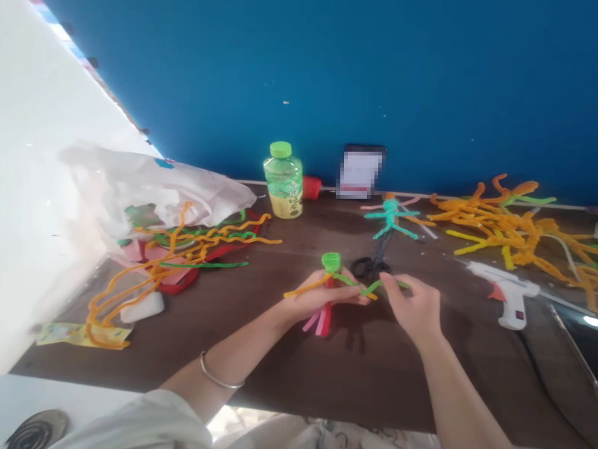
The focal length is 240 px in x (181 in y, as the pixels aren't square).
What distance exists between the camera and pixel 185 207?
45.1cm

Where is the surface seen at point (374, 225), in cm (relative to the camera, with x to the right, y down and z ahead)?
(15.7, 0.0, 49.2)

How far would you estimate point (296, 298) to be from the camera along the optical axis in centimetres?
33.5

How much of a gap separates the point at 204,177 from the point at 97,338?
352 mm

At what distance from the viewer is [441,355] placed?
292 millimetres

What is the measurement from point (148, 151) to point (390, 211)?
0.529m

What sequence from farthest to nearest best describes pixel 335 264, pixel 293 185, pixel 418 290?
pixel 293 185 → pixel 335 264 → pixel 418 290

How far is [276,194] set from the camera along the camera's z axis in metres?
0.414

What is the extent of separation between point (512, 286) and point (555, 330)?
0.293ft

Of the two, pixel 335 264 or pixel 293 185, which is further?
pixel 293 185

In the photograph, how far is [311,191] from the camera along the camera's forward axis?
499mm

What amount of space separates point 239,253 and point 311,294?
0.178 m

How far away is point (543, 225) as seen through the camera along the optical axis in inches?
18.44

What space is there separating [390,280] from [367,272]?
0.099 meters

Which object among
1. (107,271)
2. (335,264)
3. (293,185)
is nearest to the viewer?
(335,264)

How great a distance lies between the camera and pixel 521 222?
1.460 feet

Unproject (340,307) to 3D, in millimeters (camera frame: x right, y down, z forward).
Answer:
(66, 172, 392)

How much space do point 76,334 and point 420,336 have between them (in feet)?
1.557

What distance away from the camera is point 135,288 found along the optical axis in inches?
15.94

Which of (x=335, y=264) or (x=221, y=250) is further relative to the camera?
(x=221, y=250)

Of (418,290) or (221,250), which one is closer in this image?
(418,290)

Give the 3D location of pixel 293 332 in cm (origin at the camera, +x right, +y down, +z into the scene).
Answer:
(-0.7, 21.4, 38.0)

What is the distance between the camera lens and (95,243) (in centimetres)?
42.8
